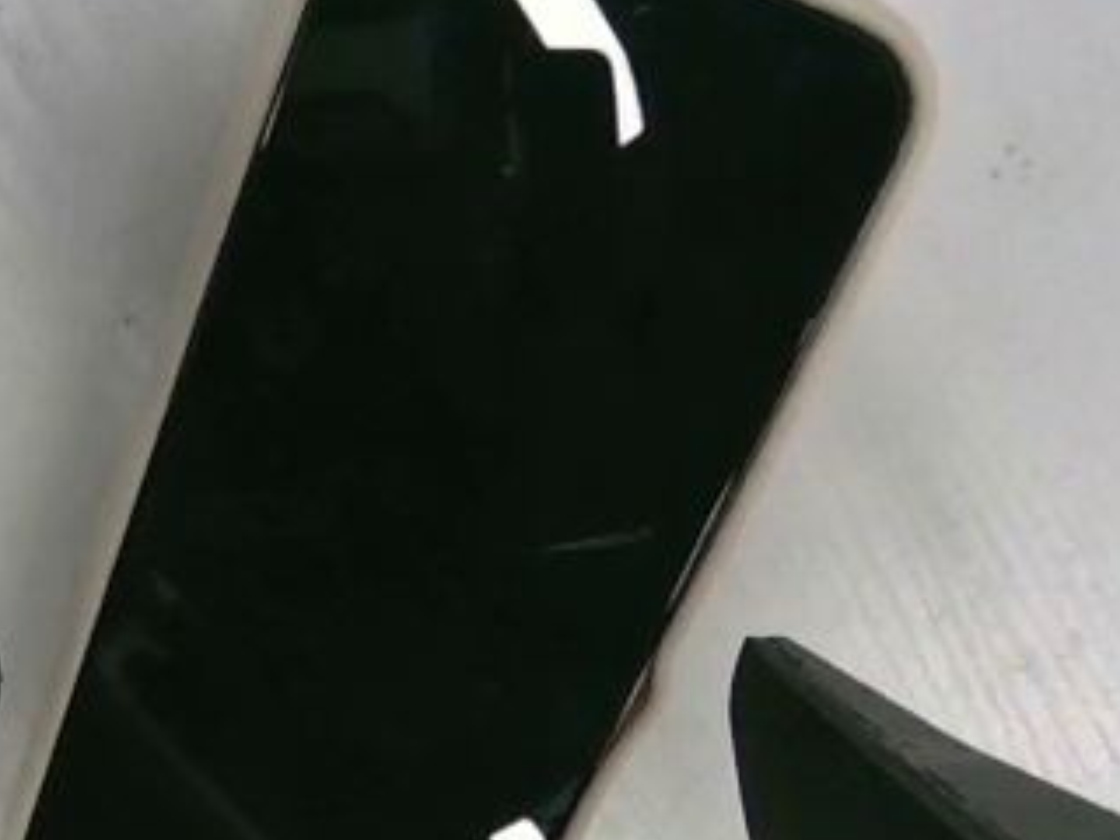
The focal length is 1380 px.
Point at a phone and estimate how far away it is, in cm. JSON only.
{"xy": [568, 155], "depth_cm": 15.6}
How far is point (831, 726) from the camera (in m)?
0.117
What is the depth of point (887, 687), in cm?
19.7
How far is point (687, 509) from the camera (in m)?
0.176
